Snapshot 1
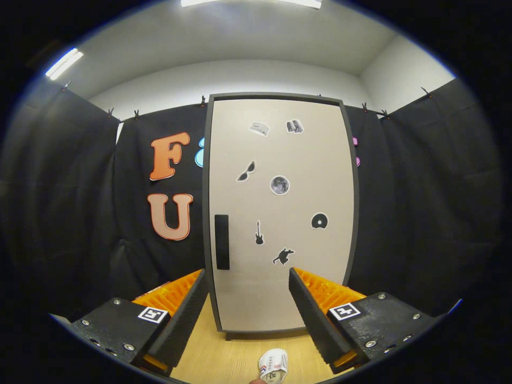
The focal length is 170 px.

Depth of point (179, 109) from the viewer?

About 100.5 centimeters from the camera.

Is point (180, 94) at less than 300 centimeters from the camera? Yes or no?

Yes

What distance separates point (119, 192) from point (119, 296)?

Somewhere around 80.9 centimeters.

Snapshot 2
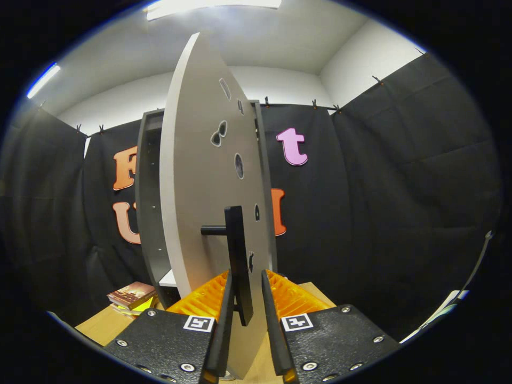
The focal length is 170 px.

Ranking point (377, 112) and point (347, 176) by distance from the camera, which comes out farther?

Point (347, 176), it's more distant.

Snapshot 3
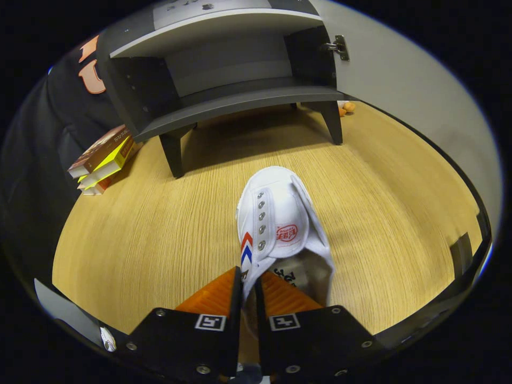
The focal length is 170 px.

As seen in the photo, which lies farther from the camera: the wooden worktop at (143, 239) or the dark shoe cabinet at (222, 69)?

The more distant is the dark shoe cabinet.

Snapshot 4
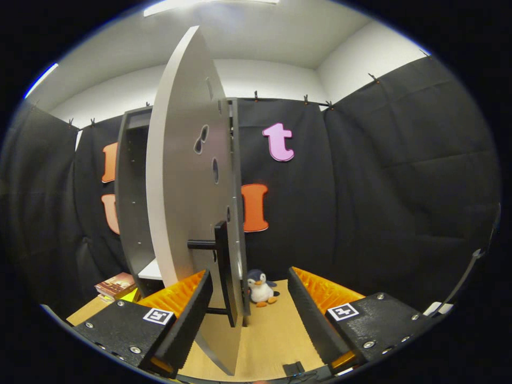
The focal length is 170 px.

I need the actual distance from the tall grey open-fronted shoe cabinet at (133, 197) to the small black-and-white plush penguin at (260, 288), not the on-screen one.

It comes to 69.9 centimeters.

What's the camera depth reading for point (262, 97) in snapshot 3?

24.8 centimeters or so.

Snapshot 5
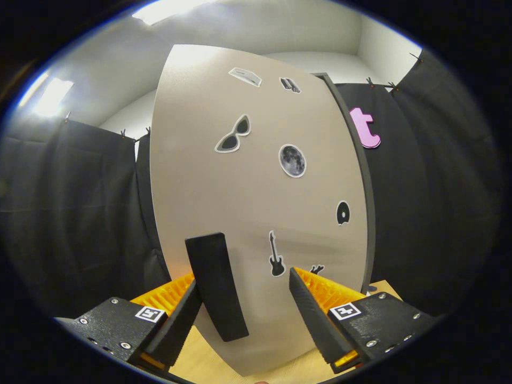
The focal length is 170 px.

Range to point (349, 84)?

Somewhere near 83.7 centimeters.

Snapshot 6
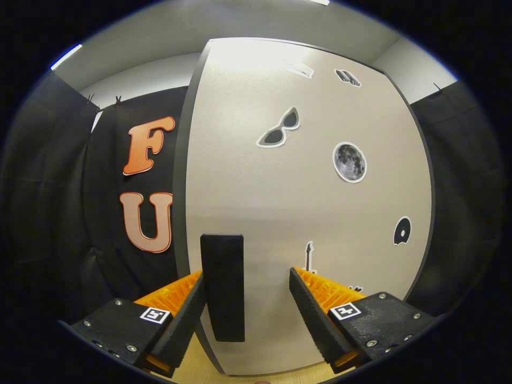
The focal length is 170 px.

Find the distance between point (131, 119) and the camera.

Somewhere near 75.7 centimeters.

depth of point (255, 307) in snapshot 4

The camera is 65.2 centimeters from point (255, 307) in snapshot 4.

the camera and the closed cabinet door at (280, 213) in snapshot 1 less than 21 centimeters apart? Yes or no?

No

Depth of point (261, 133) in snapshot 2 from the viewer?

Its depth is about 49.5 centimeters.

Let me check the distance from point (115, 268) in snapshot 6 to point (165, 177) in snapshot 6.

Just about 64.9 centimeters.

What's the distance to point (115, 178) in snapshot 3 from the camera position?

I'd say 41.0 centimeters.

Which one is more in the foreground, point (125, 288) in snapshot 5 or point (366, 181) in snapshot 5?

Point (366, 181) in snapshot 5 sits closer.

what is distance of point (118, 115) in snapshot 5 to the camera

Depth: 199.2 centimeters.

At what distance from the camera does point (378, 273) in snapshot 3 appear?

Looks like 15.1 centimeters.

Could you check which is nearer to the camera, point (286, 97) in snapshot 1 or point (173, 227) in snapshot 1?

Point (286, 97) in snapshot 1 is nearer the lens.

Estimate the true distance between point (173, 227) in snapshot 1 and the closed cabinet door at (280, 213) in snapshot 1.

73.3 centimeters

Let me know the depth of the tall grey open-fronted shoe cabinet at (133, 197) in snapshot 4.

Close to 50.4 centimeters.

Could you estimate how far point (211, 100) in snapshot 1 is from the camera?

About 40.9 centimeters.

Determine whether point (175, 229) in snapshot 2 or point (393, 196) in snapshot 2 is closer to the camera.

Point (175, 229) in snapshot 2 is in front.

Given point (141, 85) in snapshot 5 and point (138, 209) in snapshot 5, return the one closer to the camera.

That would be point (138, 209) in snapshot 5.

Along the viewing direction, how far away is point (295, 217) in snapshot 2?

Looks like 106.4 centimeters.

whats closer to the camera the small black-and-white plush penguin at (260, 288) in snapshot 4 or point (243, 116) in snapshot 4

The small black-and-white plush penguin at (260, 288) in snapshot 4.

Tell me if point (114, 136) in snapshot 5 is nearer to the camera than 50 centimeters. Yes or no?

No

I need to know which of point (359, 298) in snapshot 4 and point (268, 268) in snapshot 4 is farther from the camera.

That would be point (268, 268) in snapshot 4.

